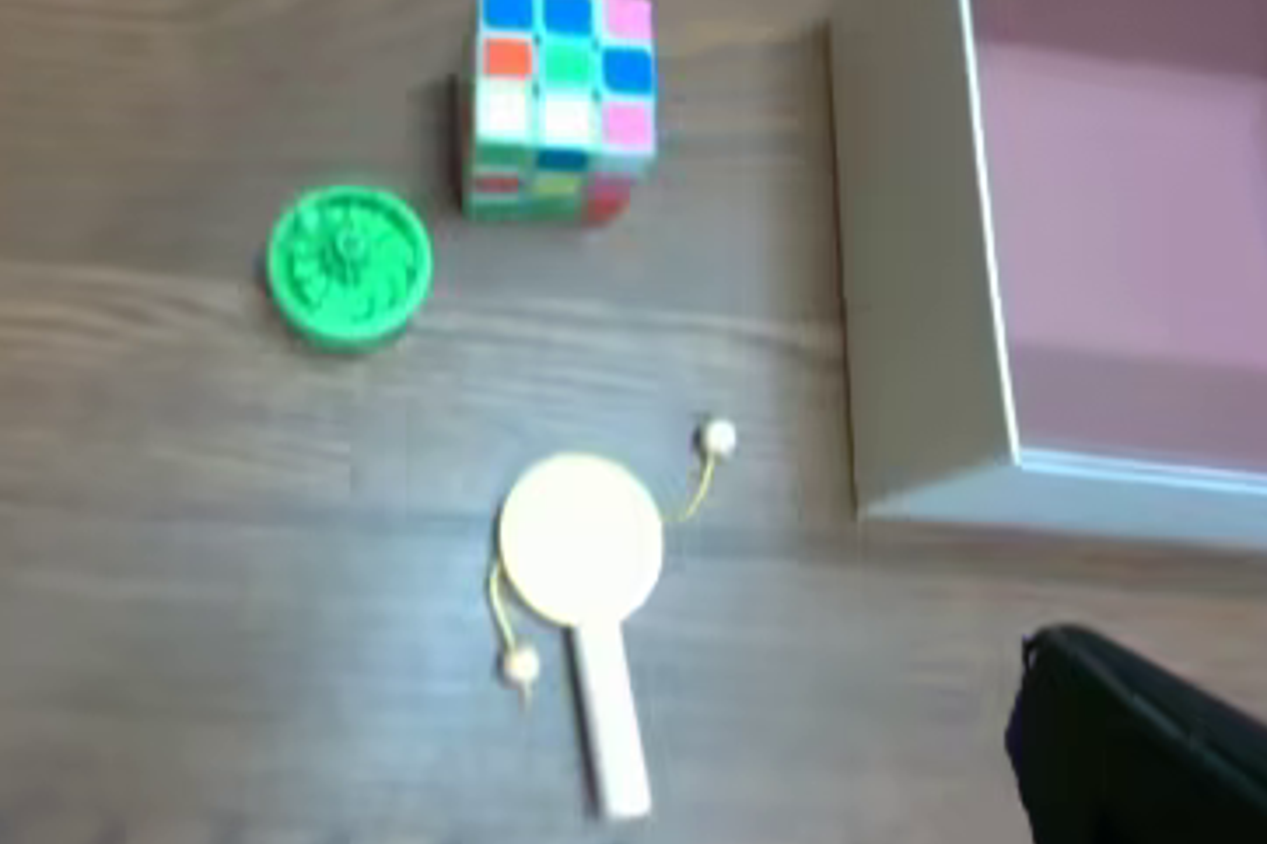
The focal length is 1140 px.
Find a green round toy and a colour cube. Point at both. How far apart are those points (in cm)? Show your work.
Green round toy: pixel (348, 243), depth: about 35.6 cm
Colour cube: pixel (558, 96), depth: about 34.8 cm
Offset in the image plane: about 7.9 cm
Depth offset = 35.6 - 34.8 = 0.8 cm
Straight-line distance = sqrt(offset in the image plane^2 + depth offset^2) = sqrt(7.9^2 + 0.8^2) = 7.9 cm
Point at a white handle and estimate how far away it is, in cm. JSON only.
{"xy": [596, 646], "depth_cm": 33.4}
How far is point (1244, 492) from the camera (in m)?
0.296
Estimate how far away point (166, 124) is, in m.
0.390
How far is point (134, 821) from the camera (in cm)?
31.3
